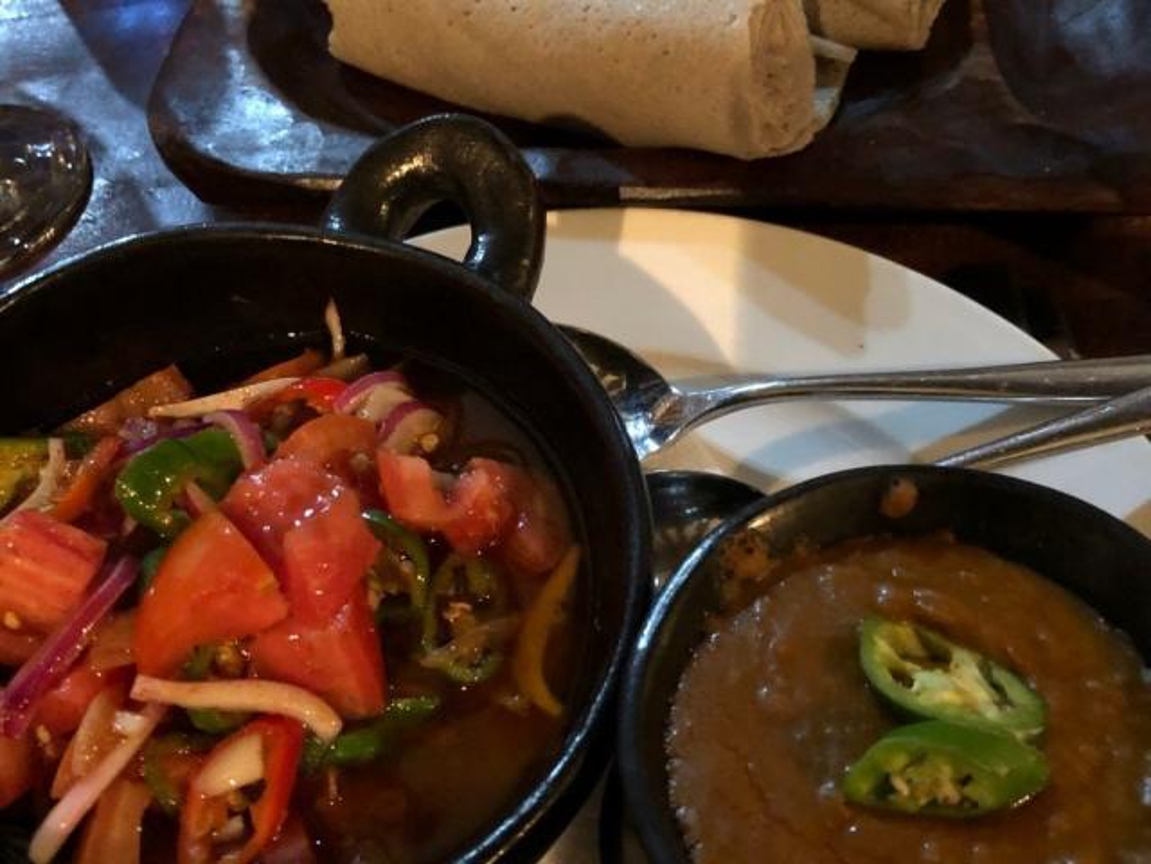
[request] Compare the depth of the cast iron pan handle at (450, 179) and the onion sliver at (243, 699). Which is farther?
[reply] That's the cast iron pan handle.
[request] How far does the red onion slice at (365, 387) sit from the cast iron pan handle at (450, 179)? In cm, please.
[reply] I'd say 5.1 cm.
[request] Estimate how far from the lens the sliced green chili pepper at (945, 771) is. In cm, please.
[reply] Somewhere near 34.1 cm.
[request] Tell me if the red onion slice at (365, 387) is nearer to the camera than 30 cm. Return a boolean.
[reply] false
